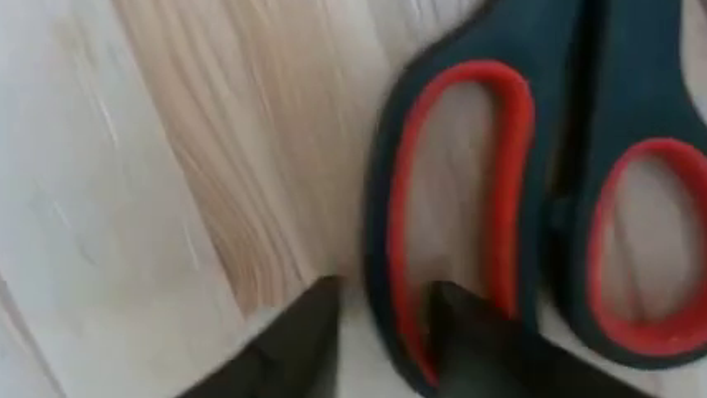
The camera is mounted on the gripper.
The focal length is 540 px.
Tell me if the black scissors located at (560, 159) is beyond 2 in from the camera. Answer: yes
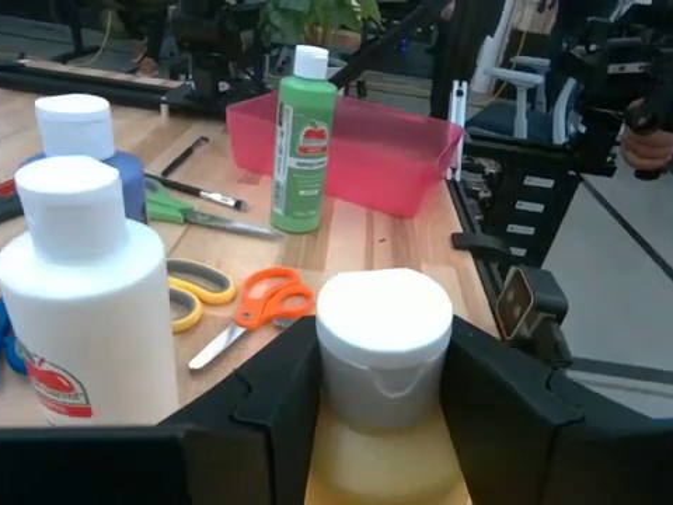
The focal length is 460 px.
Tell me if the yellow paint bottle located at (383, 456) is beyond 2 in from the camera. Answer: yes
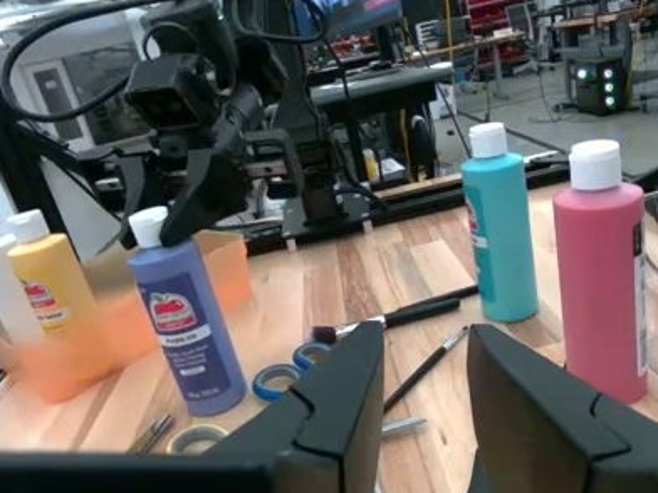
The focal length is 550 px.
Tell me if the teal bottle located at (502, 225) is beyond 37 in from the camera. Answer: no
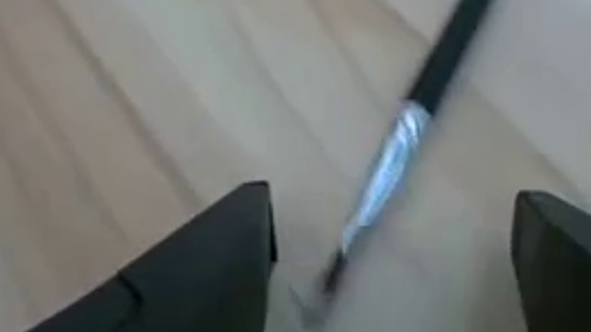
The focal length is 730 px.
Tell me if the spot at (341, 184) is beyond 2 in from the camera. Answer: yes
